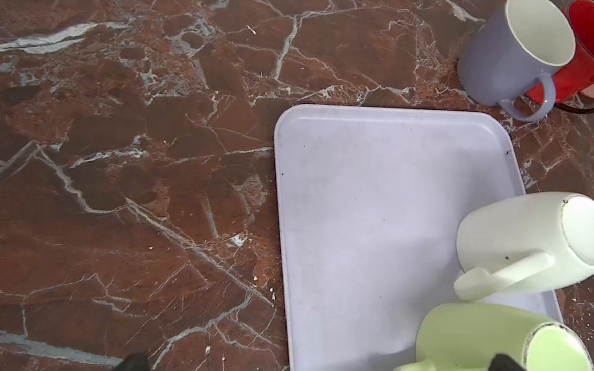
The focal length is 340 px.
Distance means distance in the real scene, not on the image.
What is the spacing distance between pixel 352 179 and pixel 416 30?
8.39 inches

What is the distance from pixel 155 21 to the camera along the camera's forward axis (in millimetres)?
336

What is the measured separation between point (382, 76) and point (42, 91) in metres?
0.32

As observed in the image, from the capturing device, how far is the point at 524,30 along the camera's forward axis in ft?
1.21

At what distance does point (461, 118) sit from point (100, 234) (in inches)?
14.29

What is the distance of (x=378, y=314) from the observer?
0.29 metres

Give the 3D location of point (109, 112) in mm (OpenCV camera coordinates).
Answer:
(-155, -58, 302)

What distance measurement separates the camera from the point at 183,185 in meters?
0.30

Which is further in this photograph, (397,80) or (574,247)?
(397,80)

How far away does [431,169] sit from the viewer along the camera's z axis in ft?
1.15

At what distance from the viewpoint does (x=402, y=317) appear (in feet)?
0.98

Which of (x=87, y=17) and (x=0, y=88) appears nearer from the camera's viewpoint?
(x=0, y=88)

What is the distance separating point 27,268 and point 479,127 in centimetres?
43.4

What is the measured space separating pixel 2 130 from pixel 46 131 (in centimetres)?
2.8

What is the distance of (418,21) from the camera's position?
16.33 inches

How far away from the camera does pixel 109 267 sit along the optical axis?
269 mm

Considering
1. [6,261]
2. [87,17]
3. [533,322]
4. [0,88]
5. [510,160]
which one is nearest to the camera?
[533,322]

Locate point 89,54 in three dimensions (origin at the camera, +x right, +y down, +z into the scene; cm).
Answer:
(-17.8, -10.7, 31.4)

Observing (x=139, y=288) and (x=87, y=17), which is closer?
(x=139, y=288)

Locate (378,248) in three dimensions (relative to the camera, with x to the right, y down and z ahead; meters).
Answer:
(0.077, 0.053, 0.313)

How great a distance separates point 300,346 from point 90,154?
21.9 centimetres

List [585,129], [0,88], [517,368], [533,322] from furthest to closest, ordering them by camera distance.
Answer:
[585,129] → [0,88] → [533,322] → [517,368]

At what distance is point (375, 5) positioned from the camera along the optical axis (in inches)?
16.00
